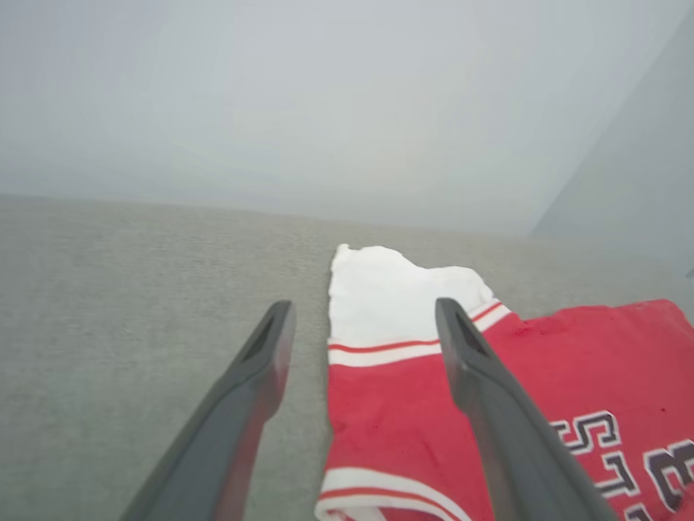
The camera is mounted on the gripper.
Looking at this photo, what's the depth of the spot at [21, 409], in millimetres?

The camera is 180 millimetres from the spot at [21, 409].

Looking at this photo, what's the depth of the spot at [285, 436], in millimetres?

The camera is 196 millimetres from the spot at [285, 436].

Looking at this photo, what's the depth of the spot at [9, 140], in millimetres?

The camera is 402 millimetres from the spot at [9, 140].

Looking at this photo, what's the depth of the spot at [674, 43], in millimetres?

The camera is 473 millimetres from the spot at [674, 43].

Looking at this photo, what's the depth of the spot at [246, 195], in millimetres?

The camera is 519 millimetres from the spot at [246, 195].

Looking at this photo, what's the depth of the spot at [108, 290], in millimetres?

The camera is 245 millimetres from the spot at [108, 290].

